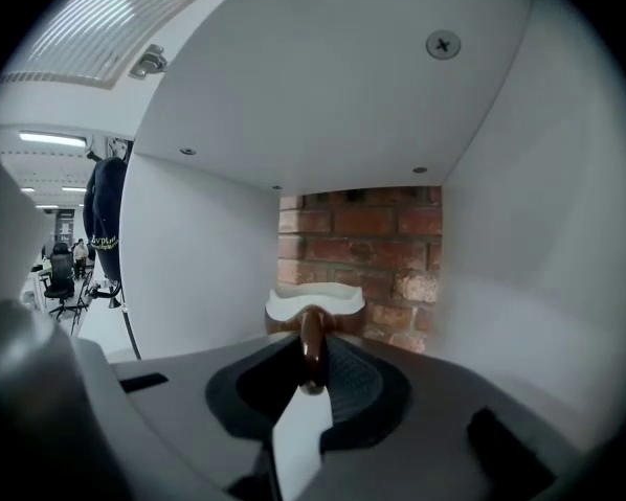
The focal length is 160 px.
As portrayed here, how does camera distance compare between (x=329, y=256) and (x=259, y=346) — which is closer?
(x=259, y=346)

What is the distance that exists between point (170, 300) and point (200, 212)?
10.2 centimetres

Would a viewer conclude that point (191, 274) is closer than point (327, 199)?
Yes

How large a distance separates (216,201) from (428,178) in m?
0.25

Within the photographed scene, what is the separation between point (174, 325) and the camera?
0.13 meters

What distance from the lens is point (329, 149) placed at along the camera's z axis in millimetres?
123

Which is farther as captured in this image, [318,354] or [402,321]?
[402,321]

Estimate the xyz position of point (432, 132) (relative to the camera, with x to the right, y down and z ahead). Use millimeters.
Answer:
(84, -83, 80)

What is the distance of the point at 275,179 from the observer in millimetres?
193

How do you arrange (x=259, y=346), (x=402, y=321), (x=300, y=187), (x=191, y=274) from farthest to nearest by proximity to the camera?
(x=402, y=321)
(x=300, y=187)
(x=191, y=274)
(x=259, y=346)

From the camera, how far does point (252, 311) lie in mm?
232

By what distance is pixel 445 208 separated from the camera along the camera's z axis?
15.4 cm

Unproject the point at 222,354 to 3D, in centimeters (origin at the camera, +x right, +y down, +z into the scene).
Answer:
(-4.4, 5.1, 6.2)

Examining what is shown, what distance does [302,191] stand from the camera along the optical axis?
0.24 metres

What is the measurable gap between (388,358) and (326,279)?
26.6 centimetres

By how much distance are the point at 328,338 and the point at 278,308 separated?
4.7 cm

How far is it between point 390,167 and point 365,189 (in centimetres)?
14.8

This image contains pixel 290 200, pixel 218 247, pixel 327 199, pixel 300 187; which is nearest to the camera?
pixel 218 247

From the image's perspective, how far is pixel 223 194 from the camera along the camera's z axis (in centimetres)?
17.9

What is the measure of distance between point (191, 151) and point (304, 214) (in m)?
0.26

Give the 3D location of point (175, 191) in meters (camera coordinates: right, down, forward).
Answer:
(-0.142, -0.061, 0.127)

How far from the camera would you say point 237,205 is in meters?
0.20

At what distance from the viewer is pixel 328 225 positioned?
1.070 feet
